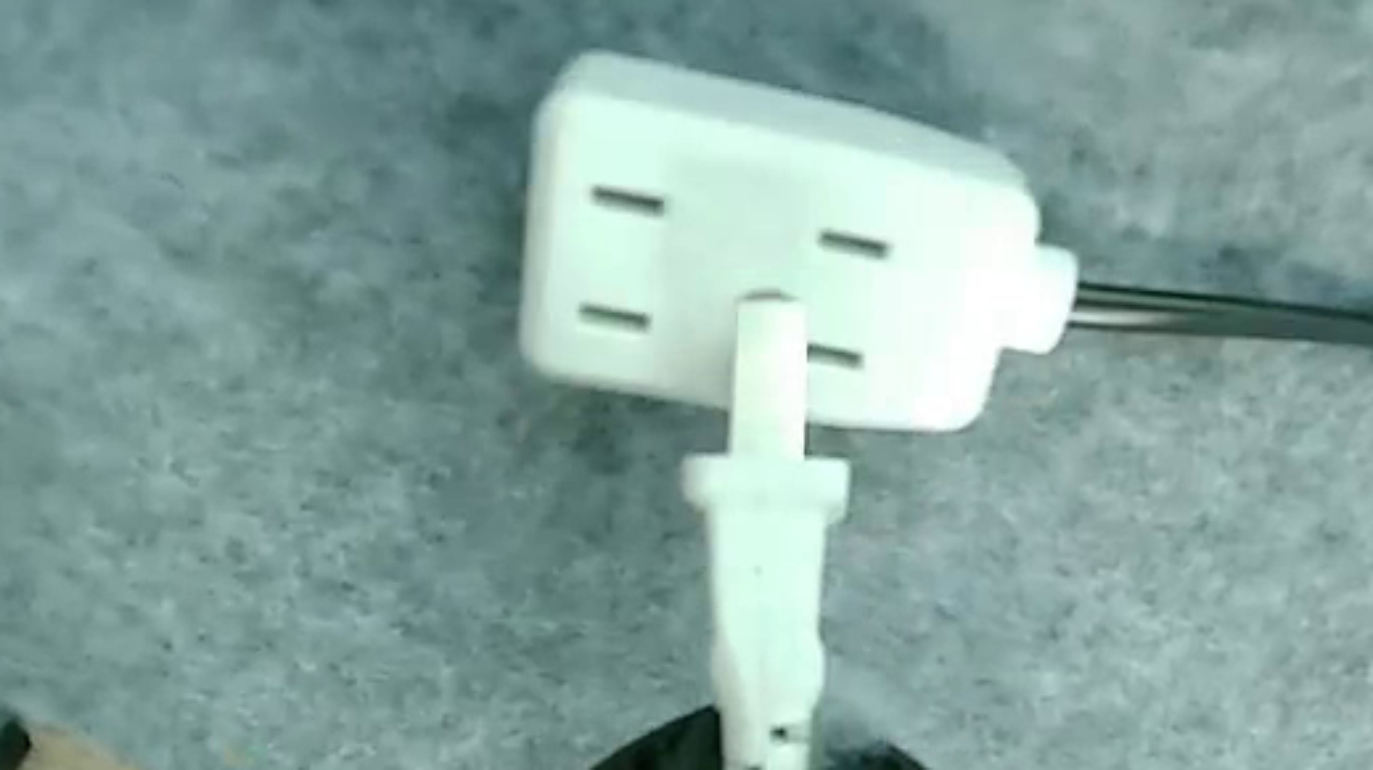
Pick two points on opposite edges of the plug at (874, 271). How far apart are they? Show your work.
True span ≈ 5.5 cm
Endpoints: (530, 207), (1068, 308)
Span in pixels = √((1068 - 530)² + (308 - 207)²) = 547 px
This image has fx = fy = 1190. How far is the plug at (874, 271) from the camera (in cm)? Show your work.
Depth = focal length × true span / span in pixels = 1190 × 5.5 / 547 = 12.0 cm
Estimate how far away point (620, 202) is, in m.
0.11
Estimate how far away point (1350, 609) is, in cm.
16.4
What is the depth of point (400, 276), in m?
0.13
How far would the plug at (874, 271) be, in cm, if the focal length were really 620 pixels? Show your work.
Depth = focal length × true span / span in pixels = 620 × 5.5 / 547 = 6.2 cm
